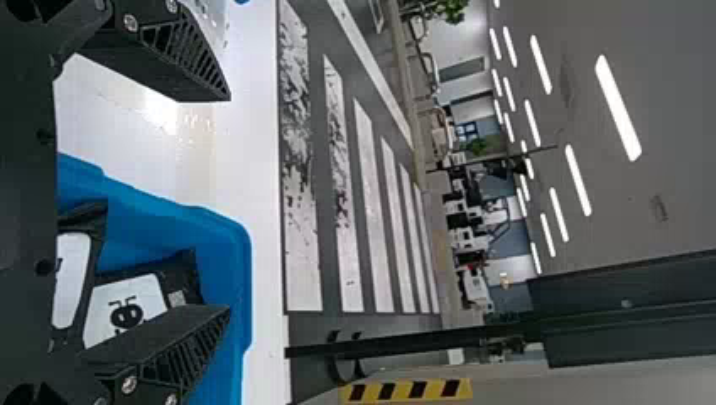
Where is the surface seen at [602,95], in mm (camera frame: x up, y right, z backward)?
(1192, 2691, -4093)

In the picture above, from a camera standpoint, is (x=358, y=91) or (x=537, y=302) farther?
(x=358, y=91)

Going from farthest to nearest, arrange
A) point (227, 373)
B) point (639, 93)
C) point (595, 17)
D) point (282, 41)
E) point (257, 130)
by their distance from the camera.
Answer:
point (595, 17)
point (639, 93)
point (282, 41)
point (257, 130)
point (227, 373)

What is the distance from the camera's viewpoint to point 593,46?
161.51 inches

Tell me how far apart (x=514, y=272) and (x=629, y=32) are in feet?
16.568

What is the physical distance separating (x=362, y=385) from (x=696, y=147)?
308.7cm

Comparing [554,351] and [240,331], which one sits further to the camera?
[554,351]

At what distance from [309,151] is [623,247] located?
12.808 ft

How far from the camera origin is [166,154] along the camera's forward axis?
0.402 meters

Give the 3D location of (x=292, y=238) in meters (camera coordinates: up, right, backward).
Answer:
(-0.221, -0.409, -2.148)

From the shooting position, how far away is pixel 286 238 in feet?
6.822

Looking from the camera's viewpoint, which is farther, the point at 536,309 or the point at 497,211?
the point at 497,211

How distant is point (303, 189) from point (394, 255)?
2.042 metres

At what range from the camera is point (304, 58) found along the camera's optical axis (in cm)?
291.5

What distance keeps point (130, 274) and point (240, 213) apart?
0.660ft

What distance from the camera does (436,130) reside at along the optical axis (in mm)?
7718

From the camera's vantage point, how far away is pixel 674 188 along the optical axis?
3.167m

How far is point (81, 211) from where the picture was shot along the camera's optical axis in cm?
25.4

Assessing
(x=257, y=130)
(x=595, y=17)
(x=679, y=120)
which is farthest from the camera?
(x=595, y=17)

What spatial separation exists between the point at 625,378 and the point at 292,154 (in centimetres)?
216.0

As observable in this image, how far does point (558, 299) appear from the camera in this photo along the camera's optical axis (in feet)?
4.512

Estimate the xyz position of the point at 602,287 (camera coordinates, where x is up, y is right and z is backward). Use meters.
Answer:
(-0.321, 0.884, -1.345)

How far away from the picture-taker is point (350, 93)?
12.866 feet
